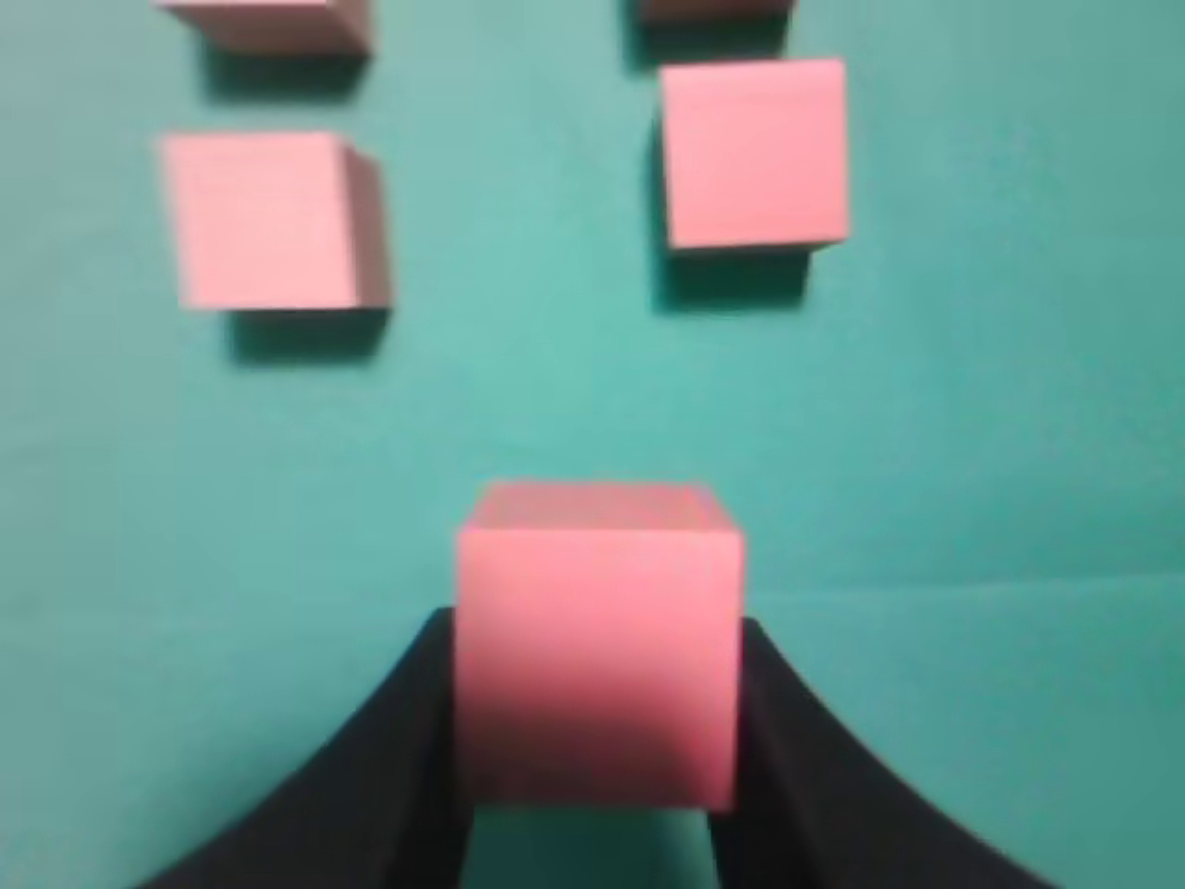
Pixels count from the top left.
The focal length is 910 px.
[request] Could you tell me the width of the pink cube at pixel 598,606? Answer in cm. Just the number.
[reply] 2.9
[request] What depth would a depth sensor at the camera report for the pink cube at pixel 598,606? Answer in cm. Just the number.
[reply] 9.4
